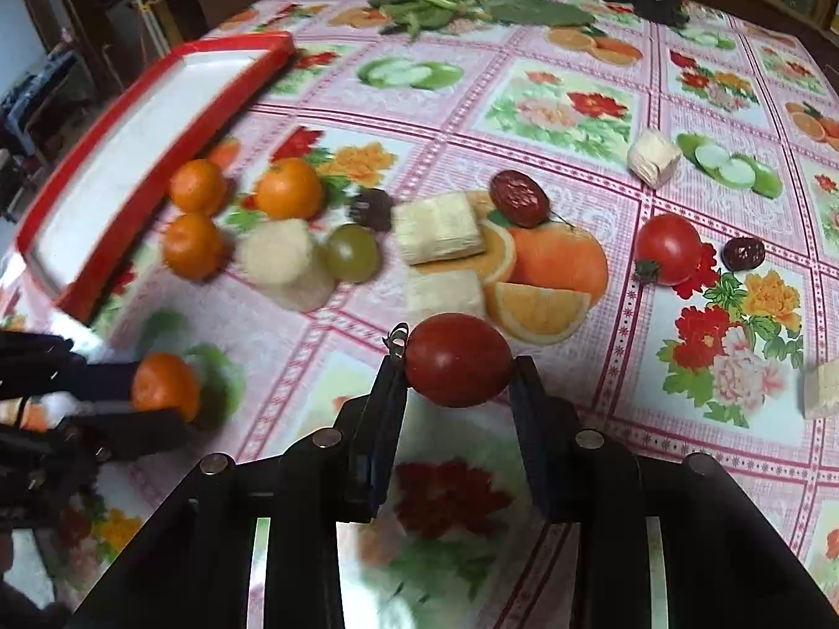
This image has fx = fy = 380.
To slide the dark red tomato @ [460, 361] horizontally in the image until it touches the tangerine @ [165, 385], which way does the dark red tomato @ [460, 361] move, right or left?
left

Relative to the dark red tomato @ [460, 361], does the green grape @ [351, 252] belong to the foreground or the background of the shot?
the background

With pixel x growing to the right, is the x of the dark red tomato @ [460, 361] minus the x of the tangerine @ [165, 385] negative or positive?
positive

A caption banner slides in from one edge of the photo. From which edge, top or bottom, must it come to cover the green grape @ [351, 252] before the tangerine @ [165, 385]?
top

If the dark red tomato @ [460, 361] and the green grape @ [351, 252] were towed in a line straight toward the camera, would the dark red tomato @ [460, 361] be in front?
yes

